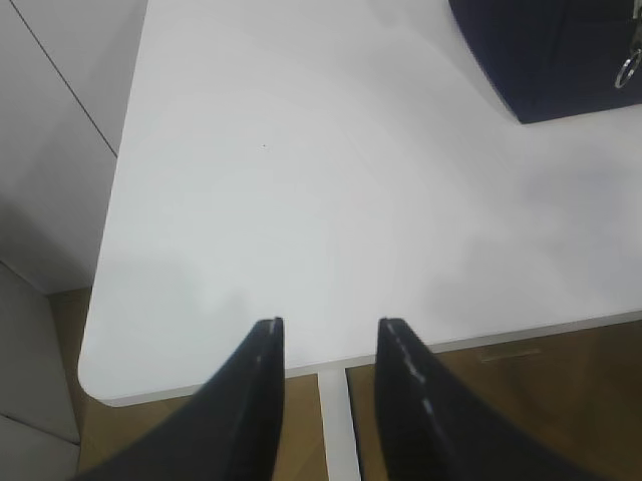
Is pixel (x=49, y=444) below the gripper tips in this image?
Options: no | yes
yes

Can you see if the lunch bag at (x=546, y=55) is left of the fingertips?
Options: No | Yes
No

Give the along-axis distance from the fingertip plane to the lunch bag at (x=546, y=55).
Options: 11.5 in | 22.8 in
11.5 in

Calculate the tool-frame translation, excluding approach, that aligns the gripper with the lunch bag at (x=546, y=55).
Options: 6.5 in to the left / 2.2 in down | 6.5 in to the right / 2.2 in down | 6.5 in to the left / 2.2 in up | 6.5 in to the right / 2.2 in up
6.5 in to the right / 2.2 in up

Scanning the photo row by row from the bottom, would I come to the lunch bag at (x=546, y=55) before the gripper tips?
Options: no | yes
no

